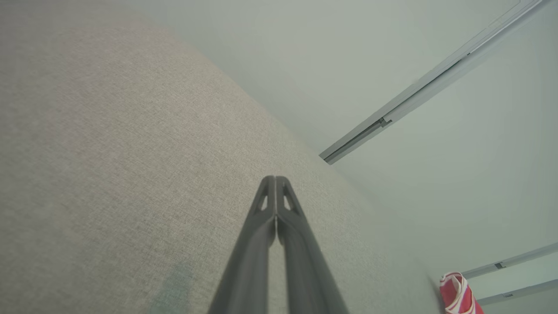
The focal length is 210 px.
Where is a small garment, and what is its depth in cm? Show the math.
Position in the image: (458, 295)
Edge pixels: (443, 299), (472, 291)
Size in pixels = √((472 − 443)² + (299 − 291)²) = 30 px
Actual size ≈ 5.7 cm
Depth = focal length × actual size ÷ size in pixels = 210 × 5.7 ÷ 30 = 39.9 cm
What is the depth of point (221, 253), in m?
0.178
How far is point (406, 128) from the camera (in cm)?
67.2
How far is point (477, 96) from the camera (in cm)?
58.5
